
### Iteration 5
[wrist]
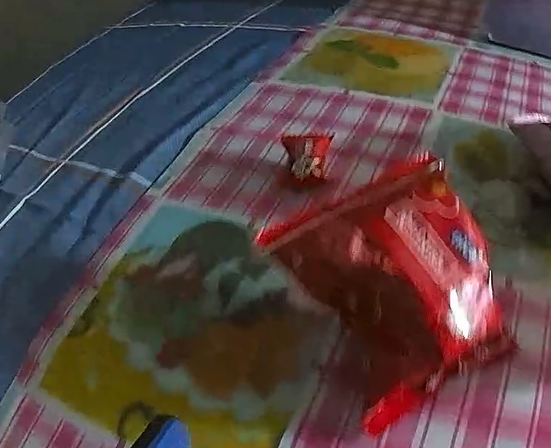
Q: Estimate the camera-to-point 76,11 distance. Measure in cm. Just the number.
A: 72.3

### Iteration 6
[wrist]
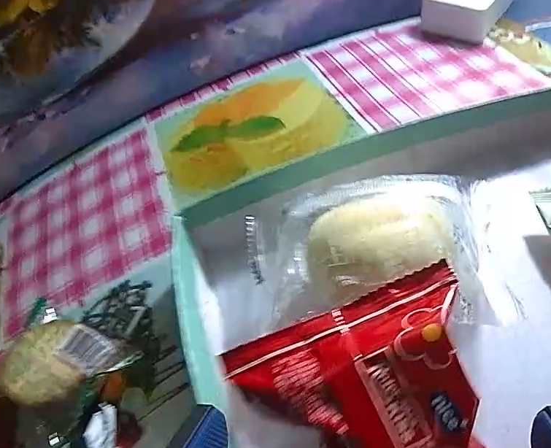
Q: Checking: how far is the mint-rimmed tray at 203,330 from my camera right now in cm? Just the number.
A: 17.7
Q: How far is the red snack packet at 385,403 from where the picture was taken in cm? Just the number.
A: 10.9
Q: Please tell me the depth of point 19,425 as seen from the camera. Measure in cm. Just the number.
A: 19.6
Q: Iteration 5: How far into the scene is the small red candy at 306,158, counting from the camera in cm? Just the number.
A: 22.7
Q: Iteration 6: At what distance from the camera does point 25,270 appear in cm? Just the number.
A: 26.1

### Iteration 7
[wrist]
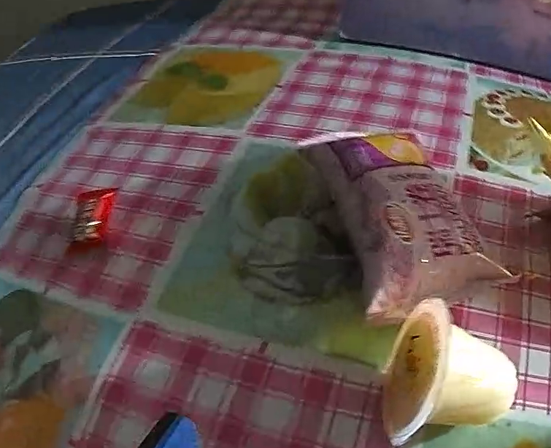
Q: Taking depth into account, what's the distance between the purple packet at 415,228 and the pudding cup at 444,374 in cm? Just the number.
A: 6.2
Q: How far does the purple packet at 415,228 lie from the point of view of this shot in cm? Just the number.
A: 16.3

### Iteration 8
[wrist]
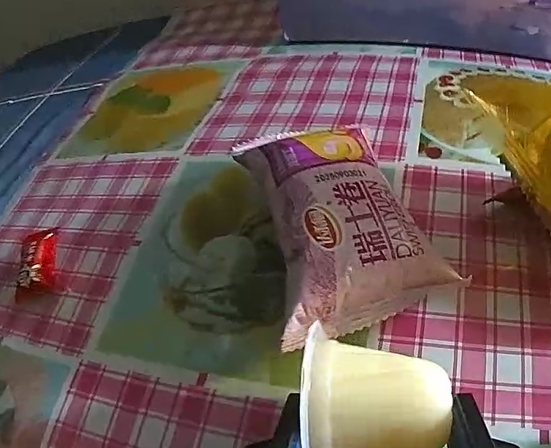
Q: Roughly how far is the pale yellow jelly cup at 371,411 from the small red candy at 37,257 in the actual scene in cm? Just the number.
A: 18.5
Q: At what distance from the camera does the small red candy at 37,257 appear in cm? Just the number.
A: 20.7

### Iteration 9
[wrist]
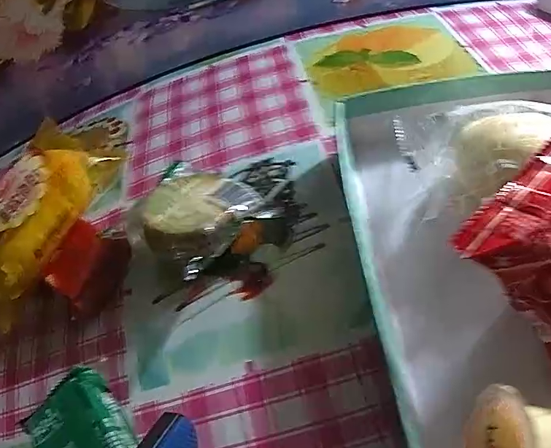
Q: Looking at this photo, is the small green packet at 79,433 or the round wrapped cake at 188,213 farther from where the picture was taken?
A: round wrapped cake
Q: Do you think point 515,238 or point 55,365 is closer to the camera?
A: point 515,238

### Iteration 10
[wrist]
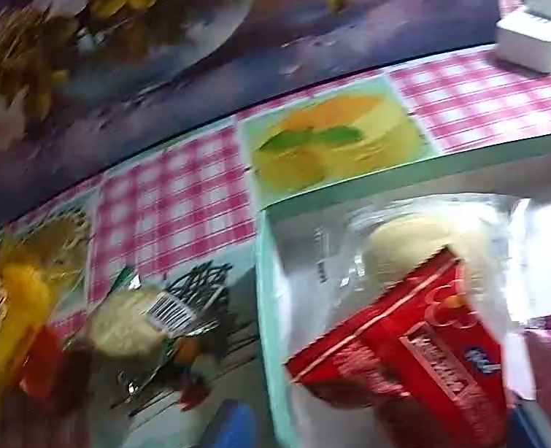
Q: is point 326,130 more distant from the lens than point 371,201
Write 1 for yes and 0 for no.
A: 1
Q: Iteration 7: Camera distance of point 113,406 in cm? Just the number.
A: 16.6
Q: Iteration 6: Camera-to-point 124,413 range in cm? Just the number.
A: 18.4
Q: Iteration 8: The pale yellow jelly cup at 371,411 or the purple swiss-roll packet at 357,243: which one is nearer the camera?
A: pale yellow jelly cup
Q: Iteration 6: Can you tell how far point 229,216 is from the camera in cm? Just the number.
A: 20.9
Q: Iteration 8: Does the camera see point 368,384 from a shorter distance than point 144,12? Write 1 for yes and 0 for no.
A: 1
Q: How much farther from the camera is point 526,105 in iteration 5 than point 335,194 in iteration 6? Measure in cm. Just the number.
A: 9.9
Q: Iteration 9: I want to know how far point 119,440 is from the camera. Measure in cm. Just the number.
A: 16.0
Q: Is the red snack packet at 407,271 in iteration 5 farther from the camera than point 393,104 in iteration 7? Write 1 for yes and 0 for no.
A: 0
